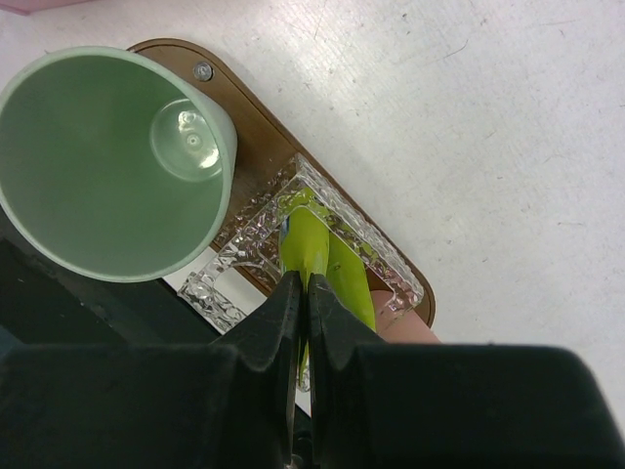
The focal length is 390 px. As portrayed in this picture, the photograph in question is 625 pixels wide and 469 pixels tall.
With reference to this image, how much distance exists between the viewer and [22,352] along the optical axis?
3.3 centimetres

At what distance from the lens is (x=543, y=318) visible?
0.355 metres

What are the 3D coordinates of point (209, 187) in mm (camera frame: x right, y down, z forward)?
(-68, -31, 258)

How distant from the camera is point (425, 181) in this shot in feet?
1.004

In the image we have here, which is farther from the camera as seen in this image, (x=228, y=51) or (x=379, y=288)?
(x=228, y=51)

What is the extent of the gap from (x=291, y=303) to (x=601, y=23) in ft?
1.045

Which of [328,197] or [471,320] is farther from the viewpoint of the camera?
[471,320]

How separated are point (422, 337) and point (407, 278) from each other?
0.047 metres

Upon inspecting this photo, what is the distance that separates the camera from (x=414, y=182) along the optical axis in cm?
30.6

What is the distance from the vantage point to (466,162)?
0.992ft

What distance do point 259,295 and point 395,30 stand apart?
0.228 meters

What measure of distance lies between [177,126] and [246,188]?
6.2cm

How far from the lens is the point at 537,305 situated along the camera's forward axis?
1.148 feet

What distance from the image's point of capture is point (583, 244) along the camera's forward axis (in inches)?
13.05

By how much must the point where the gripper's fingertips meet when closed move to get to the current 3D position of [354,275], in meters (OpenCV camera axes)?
(0.026, 0.003, 0.054)

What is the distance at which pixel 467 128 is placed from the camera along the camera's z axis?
0.294 m

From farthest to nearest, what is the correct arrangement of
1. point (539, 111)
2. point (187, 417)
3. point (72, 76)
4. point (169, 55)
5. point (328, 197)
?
point (539, 111)
point (169, 55)
point (328, 197)
point (72, 76)
point (187, 417)

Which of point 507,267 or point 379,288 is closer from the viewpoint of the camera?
point 379,288

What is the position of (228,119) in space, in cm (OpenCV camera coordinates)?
(-5.0, -6.8, 23.1)

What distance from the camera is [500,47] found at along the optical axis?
0.276m

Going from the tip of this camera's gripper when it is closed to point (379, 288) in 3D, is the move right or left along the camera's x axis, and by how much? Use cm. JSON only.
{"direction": "right", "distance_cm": 4.2}

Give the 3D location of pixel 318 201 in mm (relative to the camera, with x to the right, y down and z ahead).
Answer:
(4, -16, 198)

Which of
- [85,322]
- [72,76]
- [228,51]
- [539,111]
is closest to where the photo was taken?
[72,76]

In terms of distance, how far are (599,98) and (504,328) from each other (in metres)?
0.207

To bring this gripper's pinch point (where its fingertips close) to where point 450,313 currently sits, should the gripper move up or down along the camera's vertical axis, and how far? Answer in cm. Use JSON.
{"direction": "down", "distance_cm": 5.4}

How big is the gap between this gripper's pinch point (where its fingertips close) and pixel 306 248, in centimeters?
1.7

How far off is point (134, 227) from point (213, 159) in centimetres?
9.3
